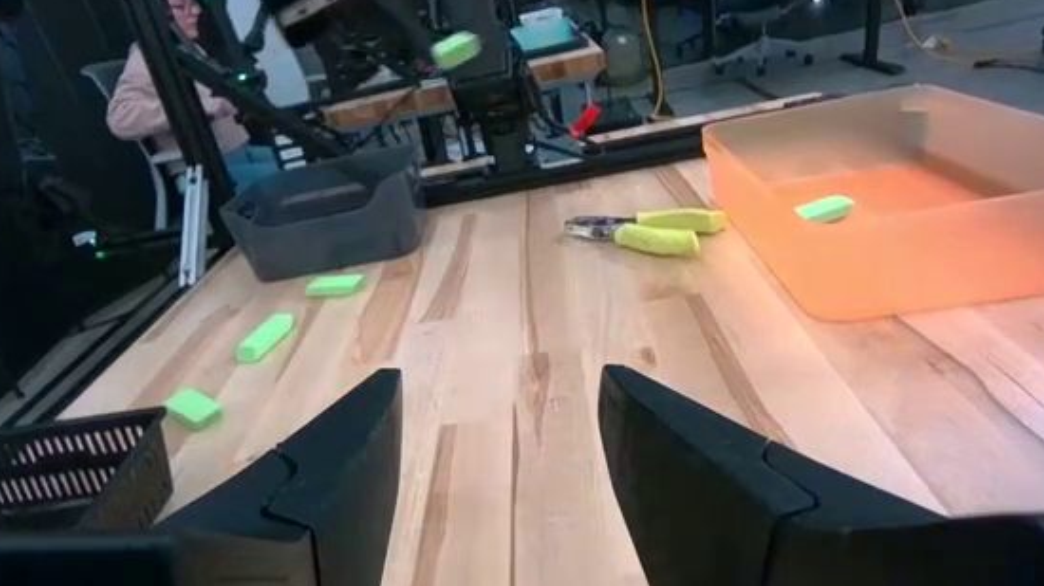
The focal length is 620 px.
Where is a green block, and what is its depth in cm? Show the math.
Position in the image: (274, 329)
Edges: (238, 362), (289, 315)
Apparent size = √((289 - 238)² + (362 - 315)²) = 69 px
Physical size ≈ 6.1 cm
Distance from the camera = focal length · physical size / apparent size = 620 · 6.1 / 69 = 54.8 cm
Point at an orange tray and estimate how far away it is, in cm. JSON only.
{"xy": [944, 160], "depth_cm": 51.4}
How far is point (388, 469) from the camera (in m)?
0.091
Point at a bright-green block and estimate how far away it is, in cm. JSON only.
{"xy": [329, 287], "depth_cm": 58.1}
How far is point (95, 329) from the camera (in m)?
3.079
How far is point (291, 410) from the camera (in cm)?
41.9
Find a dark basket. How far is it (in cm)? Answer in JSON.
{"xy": [71, 473], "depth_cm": 36.7}
